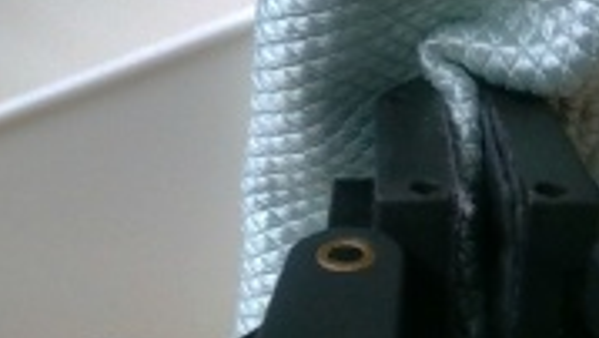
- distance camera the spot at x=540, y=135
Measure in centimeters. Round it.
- 8 cm
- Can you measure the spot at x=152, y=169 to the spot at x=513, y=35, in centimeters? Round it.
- 6 cm
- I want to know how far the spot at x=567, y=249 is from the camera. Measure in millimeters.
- 72 mm
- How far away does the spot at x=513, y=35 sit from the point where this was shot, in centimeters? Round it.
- 9 cm
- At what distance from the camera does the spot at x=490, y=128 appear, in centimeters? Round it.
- 9 cm
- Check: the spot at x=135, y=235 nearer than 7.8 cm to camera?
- no
